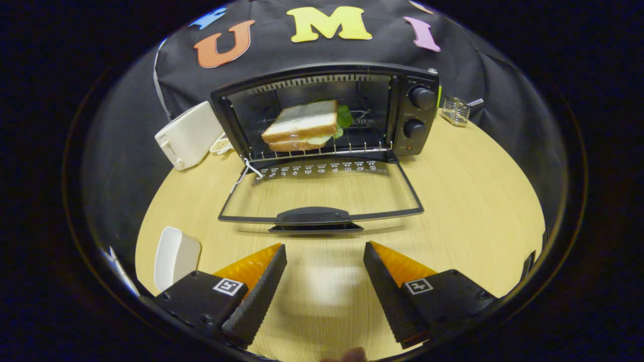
Give me the depth of the door near (322, 193). Don't guess: give missing if it isn't shown.
Answer:
250 millimeters
Give me the depth of the sandwich. Don't guess: give missing if it isn't shown.
Answer:
209 millimeters
How much distance separates the camera from the toaster oven near (327, 113)? Don't guess: give missing if it isn't shown.
Answer:
223 millimeters
